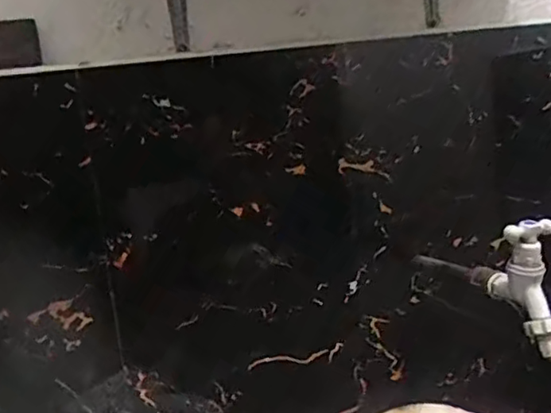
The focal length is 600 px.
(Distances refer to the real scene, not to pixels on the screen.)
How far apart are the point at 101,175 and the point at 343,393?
1.367ft

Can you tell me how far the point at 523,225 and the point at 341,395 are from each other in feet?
1.172

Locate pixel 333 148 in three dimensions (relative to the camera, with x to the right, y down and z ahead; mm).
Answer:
(73, -73, 757)

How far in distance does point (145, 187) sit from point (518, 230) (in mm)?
412

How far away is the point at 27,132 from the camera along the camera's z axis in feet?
2.223

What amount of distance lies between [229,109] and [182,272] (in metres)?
0.209

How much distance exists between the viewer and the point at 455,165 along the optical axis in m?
0.800

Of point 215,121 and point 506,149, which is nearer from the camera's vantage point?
point 215,121

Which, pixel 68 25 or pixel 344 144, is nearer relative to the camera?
pixel 68 25

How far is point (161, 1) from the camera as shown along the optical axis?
2.301 ft

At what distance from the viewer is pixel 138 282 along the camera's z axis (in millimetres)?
723

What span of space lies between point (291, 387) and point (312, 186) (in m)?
0.264

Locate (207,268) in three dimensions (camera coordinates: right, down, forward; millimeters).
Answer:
(-84, 78, 741)

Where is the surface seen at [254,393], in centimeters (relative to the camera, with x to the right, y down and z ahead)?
(-2.7, 24.3, 77.3)

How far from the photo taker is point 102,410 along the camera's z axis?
73.3cm

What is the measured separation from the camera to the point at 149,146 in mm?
707

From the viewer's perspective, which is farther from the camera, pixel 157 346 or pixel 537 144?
pixel 537 144

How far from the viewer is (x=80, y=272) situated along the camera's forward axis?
2.308 feet

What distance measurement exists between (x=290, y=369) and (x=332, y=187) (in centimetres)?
24.2

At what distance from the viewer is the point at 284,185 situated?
2.449 feet

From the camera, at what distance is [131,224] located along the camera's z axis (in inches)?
27.91
